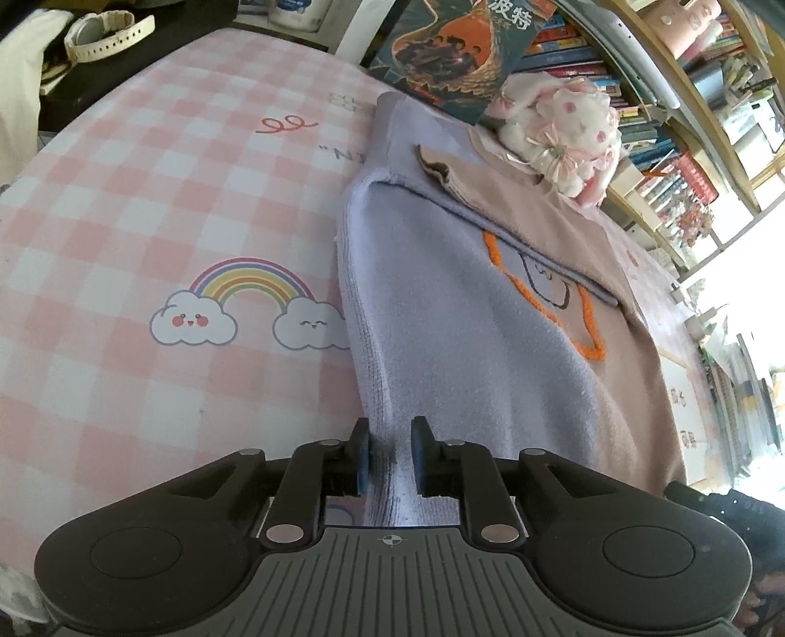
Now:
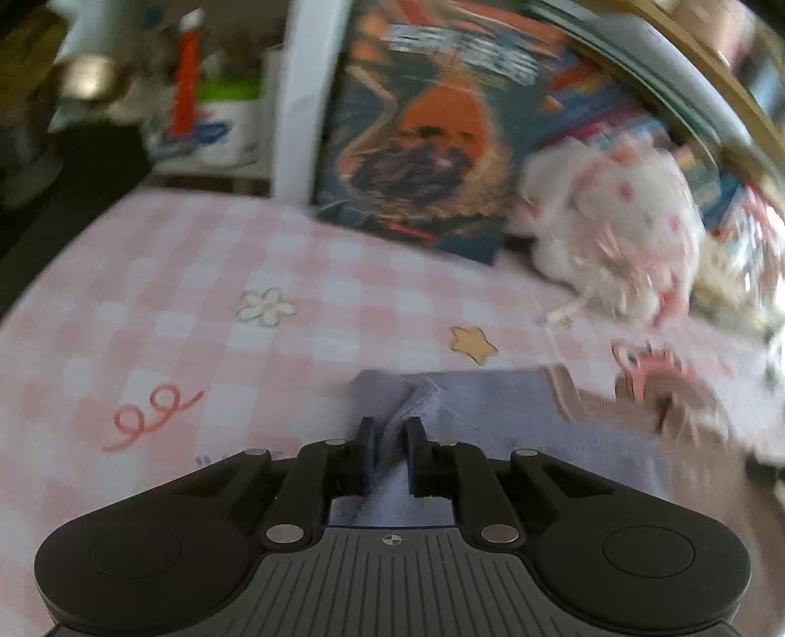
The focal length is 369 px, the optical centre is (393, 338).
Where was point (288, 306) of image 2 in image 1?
[358, 105]
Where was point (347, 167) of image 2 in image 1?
[397, 47]
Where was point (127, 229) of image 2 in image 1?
[234, 46]
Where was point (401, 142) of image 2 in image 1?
[435, 42]
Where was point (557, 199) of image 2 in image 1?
[524, 101]
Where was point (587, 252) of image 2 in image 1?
[536, 136]
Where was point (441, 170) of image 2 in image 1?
[456, 63]
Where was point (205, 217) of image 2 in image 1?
[291, 53]
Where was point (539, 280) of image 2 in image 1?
[501, 146]
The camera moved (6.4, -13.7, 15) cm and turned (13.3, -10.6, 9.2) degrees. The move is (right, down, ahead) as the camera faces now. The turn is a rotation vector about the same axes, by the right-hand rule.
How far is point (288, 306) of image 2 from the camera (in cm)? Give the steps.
Match in image 1: (358, 105)
Lens distortion: too large to triangulate
Depth by eye ≈ 22.9 cm
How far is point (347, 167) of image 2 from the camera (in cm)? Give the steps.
Match in image 1: (397, 47)
Lens distortion: too large to triangulate
Depth by eye ≈ 28.5 cm
